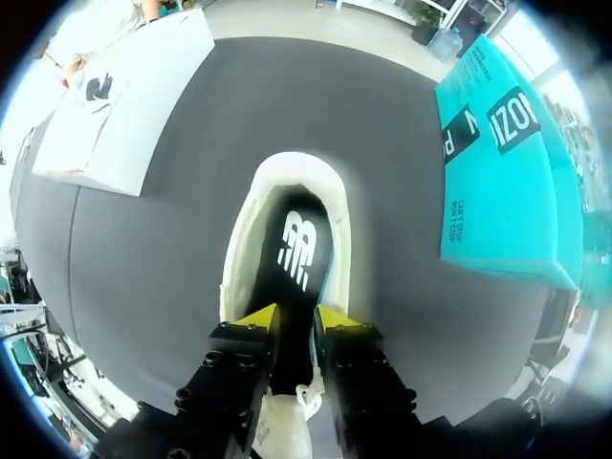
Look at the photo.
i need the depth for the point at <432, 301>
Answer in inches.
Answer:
about 7.8 inches
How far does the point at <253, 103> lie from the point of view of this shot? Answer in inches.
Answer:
about 8.2 inches
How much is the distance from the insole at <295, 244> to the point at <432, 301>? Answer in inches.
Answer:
about 7.4 inches
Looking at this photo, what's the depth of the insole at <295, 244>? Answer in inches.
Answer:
about 5.9 inches
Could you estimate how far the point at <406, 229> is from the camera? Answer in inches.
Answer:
about 7.9 inches
